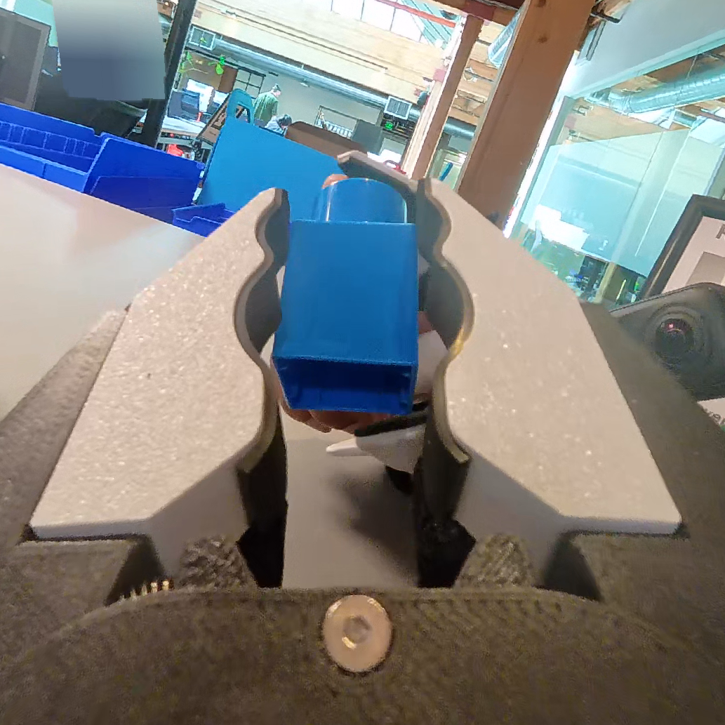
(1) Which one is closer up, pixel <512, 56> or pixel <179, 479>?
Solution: Pixel <179, 479>
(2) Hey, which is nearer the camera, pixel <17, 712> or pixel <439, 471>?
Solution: Pixel <17, 712>
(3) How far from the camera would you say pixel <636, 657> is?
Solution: Approx. 0.055 m
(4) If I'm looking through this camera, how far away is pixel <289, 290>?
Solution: Approx. 0.128 m
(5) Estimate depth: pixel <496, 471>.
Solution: Approx. 0.072 m
